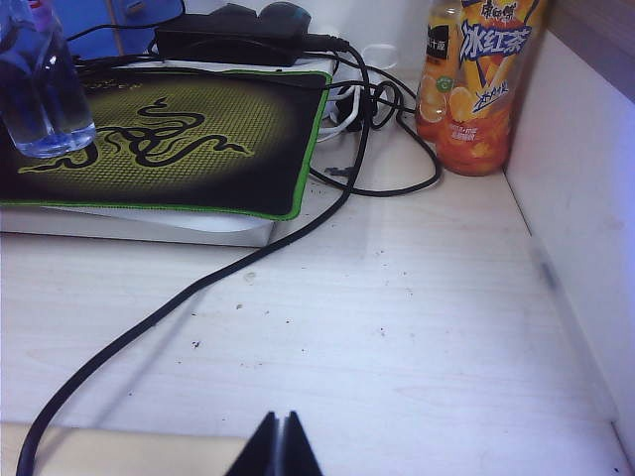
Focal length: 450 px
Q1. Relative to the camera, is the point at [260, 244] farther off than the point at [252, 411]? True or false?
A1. True.

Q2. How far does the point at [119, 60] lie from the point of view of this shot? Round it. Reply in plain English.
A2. It's about 0.48 m away.

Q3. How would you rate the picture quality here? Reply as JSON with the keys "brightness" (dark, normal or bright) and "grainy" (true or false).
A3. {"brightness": "bright", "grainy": true}

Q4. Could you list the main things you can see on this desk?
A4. Mouse mat, bottles, black cables, black box

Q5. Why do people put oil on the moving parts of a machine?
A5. Oil reduces friction between the parts, so they move smoothly and wear out more slowly.

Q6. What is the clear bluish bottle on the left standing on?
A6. It is standing on the black mat with the snake design.

